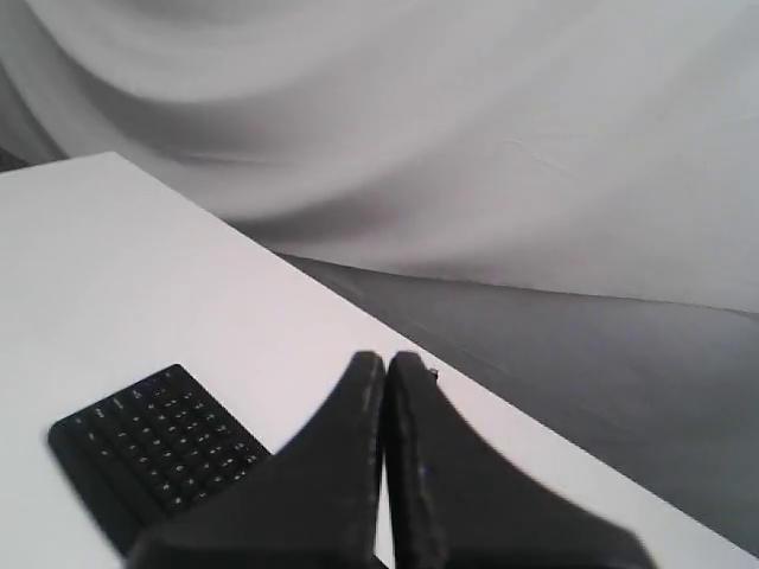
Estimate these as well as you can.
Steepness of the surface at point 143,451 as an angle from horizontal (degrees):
2°
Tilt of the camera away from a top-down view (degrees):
56°
